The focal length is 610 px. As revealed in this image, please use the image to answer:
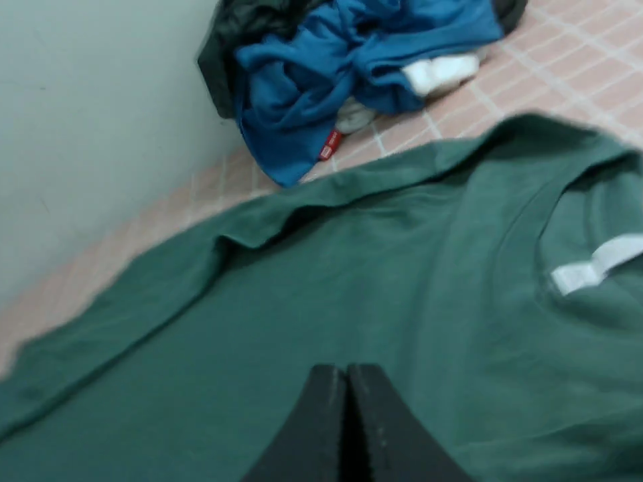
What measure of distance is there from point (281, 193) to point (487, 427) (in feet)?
0.987

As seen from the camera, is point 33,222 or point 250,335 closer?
point 250,335

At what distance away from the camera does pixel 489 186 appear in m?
0.412

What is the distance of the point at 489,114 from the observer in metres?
0.496

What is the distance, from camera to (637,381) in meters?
0.252

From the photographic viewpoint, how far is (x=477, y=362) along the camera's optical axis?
0.309m

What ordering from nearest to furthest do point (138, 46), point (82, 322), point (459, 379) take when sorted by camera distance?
1. point (459, 379)
2. point (82, 322)
3. point (138, 46)

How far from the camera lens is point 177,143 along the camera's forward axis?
790mm

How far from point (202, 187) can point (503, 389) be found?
53.5cm

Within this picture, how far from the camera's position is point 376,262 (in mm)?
425

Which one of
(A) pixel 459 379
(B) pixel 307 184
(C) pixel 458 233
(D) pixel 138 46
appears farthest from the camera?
(D) pixel 138 46

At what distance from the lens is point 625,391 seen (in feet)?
0.827

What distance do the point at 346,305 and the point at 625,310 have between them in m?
0.180

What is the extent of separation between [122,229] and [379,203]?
456 millimetres

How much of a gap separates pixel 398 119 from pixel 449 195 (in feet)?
0.531

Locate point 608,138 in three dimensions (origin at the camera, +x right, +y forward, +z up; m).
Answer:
(0.176, 0.375, 0.063)

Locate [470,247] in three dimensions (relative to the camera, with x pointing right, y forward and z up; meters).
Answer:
(0.092, 0.374, -0.004)

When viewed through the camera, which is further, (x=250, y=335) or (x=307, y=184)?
(x=307, y=184)

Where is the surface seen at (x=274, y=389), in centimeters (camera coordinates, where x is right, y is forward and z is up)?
(-3.0, 39.1, -9.6)

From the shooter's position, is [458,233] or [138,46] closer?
[458,233]

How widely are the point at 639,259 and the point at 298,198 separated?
275 mm

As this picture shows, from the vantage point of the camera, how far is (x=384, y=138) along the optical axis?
1.847ft

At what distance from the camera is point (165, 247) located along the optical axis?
64.7cm
